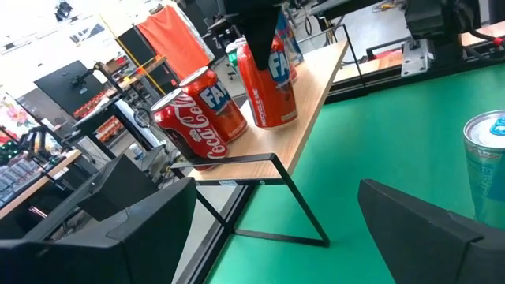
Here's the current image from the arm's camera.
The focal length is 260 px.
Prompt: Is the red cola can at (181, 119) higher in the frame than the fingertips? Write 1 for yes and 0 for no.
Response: 1

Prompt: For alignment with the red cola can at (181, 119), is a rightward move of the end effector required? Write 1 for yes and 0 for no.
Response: 0

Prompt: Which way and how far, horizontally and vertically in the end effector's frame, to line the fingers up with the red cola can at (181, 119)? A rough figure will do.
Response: Left 11 cm; down 3 cm

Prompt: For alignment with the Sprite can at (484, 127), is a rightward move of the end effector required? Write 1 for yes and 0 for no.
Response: 1

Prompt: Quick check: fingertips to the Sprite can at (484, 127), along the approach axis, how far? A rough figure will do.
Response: About 12 cm

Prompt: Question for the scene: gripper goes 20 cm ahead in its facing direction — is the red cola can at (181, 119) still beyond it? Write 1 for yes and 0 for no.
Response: 1

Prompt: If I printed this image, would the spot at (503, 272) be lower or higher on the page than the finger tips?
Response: Lower

